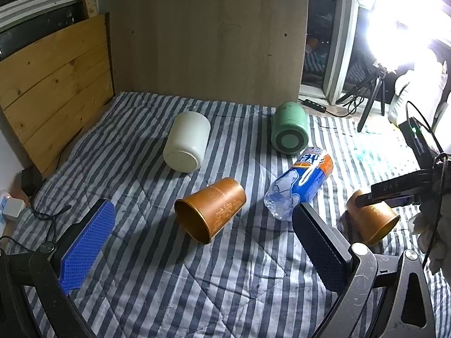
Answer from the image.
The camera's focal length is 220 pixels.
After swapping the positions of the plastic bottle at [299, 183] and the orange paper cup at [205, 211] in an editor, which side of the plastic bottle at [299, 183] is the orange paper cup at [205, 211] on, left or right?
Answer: Right.
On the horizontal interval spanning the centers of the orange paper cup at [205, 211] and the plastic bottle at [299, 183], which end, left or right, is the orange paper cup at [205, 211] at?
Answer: Left.
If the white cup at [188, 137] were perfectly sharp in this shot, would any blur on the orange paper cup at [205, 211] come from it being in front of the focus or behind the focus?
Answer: In front of the focus.
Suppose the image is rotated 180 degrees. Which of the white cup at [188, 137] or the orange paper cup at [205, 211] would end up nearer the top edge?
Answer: The orange paper cup.
